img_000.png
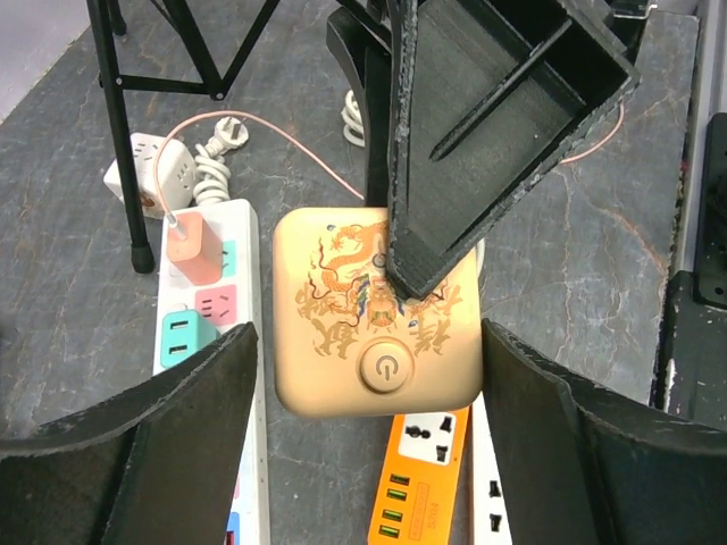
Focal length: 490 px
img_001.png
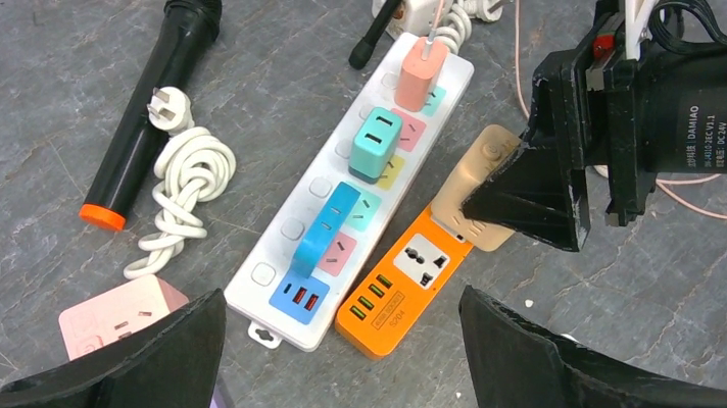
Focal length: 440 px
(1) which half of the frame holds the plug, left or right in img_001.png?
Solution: left
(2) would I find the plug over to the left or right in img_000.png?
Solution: left
